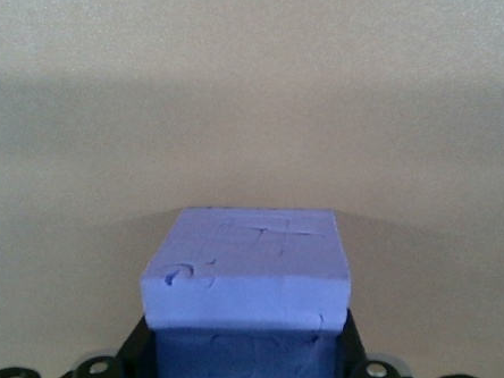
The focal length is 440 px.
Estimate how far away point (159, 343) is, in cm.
12.9
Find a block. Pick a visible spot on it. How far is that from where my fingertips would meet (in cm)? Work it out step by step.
Where the fingertips would meet: at (249, 341), depth ≈ 16.4 cm
Block: at (244, 286), depth ≈ 12.3 cm
Forward = object depth − fingertip depth = 12.3 − 16.4 = -4.1 cm
Right of the fingertips ≈ 0.1 cm
Down from the fingertips ≈ -3.1 cm
Total distance = √(forward² + right² + down²) = √((-4.1)² + 0.1² + (-3.1)²) = 5.1 cm
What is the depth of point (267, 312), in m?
0.126
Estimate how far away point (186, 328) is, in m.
0.127
